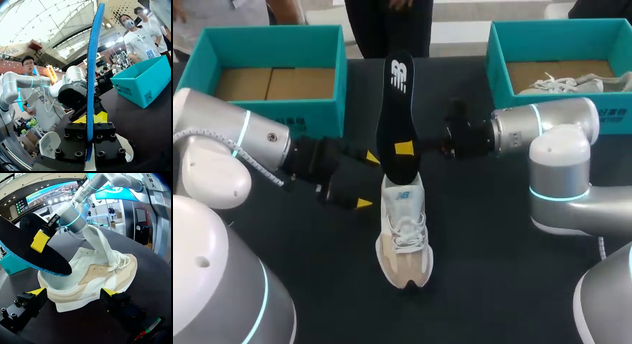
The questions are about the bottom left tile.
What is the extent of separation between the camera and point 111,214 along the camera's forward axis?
2292 millimetres

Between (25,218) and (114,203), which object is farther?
(114,203)

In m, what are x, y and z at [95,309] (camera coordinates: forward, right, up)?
(0.157, 0.030, -0.128)

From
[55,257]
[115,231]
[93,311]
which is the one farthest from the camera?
[115,231]

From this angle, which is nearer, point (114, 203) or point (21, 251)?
point (21, 251)

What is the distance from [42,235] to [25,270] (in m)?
0.399

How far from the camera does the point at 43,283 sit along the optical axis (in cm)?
12.1

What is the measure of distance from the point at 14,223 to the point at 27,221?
25.479 feet

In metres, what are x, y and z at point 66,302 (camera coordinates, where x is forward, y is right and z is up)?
(0.144, -0.039, -0.098)

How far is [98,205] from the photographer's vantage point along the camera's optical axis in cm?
369.6

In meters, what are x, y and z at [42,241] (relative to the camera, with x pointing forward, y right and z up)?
(0.110, -0.070, 0.029)

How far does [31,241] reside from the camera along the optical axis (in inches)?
3.80

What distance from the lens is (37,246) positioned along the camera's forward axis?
0.098 meters

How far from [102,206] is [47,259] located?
4.470 metres

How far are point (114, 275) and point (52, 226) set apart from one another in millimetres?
193

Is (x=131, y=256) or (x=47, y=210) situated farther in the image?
(x=47, y=210)

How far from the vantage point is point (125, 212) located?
1445 mm

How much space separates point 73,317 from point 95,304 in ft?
0.216

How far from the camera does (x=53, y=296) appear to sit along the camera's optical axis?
0.408 feet

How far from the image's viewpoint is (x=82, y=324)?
12.6 cm

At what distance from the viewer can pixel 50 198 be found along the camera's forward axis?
420.7 cm

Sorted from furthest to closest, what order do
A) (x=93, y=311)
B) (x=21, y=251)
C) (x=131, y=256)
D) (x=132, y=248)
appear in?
1. (x=132, y=248)
2. (x=131, y=256)
3. (x=93, y=311)
4. (x=21, y=251)

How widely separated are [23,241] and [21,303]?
0.086 meters
